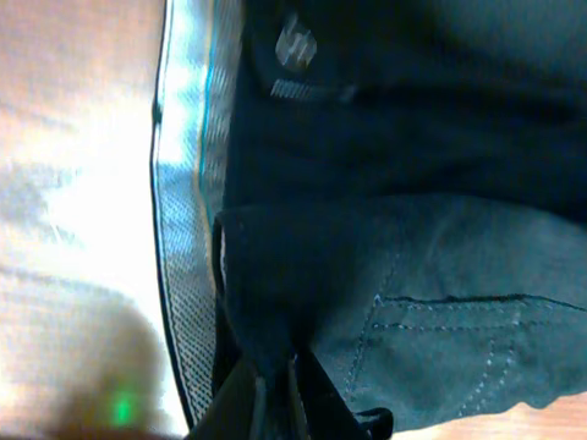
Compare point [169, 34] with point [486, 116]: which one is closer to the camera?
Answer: point [169, 34]
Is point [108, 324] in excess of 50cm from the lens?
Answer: no
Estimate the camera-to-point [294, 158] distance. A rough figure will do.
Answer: 20cm
